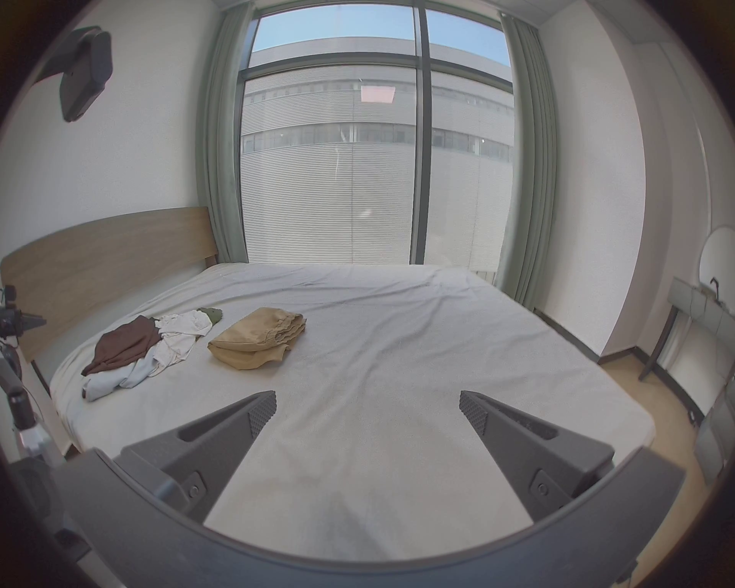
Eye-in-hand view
dist the surface at (x=199, y=180) to the surface at (x=315, y=235)?
1.04 meters
From this vantage point, how far off is the surface at (x=217, y=151)?
1.02 meters
The surface at (x=363, y=235) is it farther from camera than the surface at (x=518, y=330)?
yes
Depth of the surface at (x=199, y=180) from the viewer?
1.11 meters
Estimate the distance between the camera and the surface at (x=425, y=226).
1.35 meters
Please report the distance between the lens and the surface at (x=315, y=235).
1.47 meters
the depth at the surface at (x=367, y=258)?
1.53 meters
I'm wondering how far the surface at (x=217, y=151) is from the surface at (x=367, y=258).
1.41 meters
